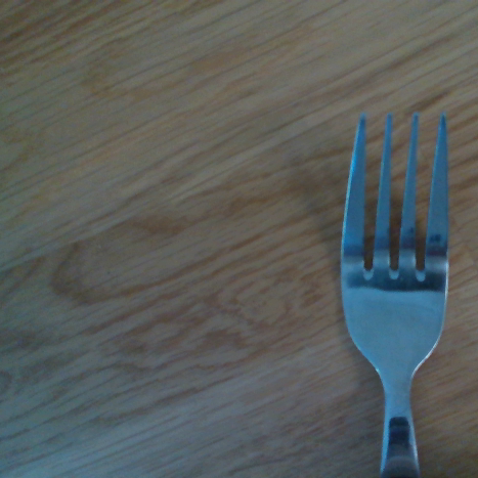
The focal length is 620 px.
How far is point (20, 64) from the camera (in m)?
0.179
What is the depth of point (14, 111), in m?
0.176
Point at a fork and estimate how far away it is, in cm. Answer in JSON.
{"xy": [394, 309], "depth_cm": 15.9}
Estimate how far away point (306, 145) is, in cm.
17.0
